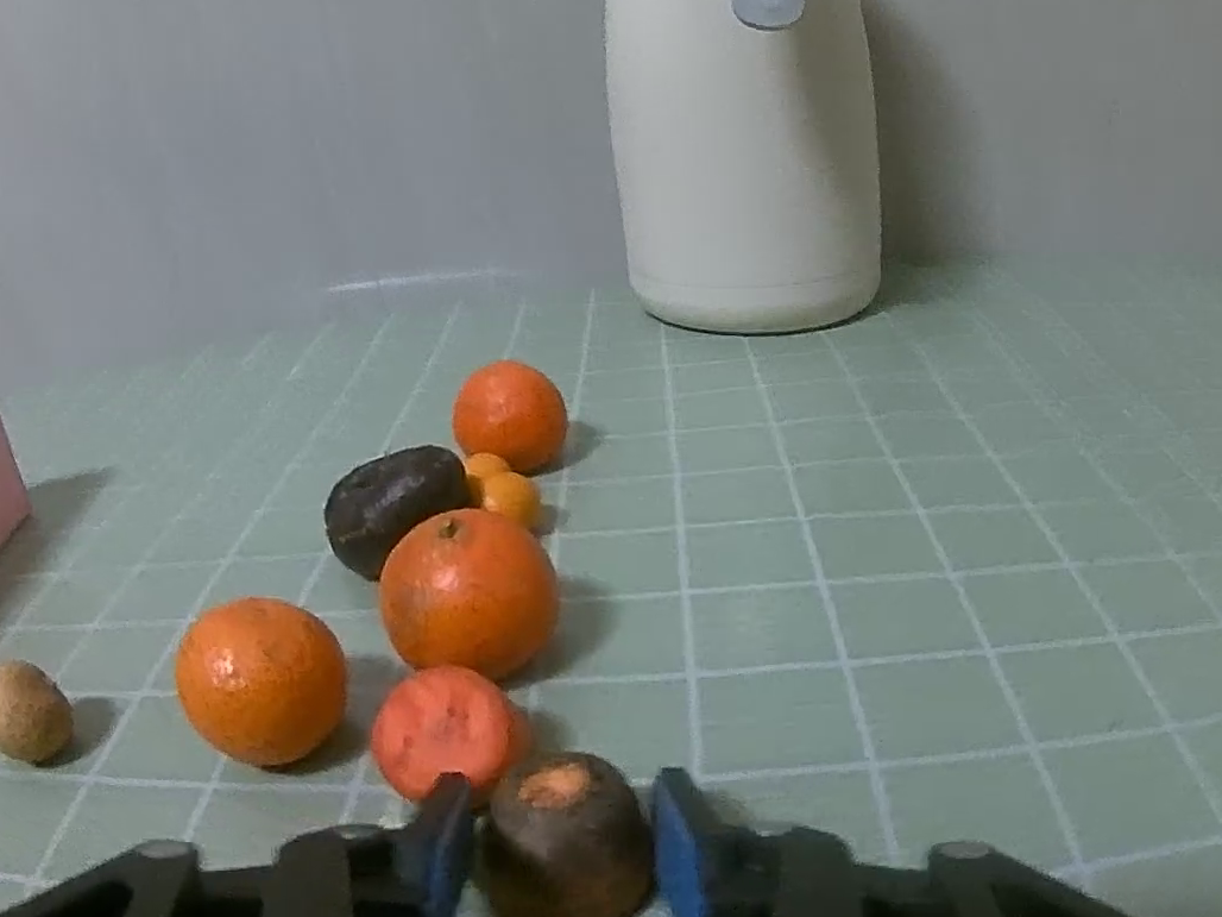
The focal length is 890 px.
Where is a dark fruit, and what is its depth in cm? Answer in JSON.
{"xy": [377, 503], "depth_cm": 24.9}
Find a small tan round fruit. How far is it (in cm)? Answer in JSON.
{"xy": [26, 718], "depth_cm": 19.8}
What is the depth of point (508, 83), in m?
0.46
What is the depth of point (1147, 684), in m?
0.18
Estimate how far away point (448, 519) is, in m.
0.21
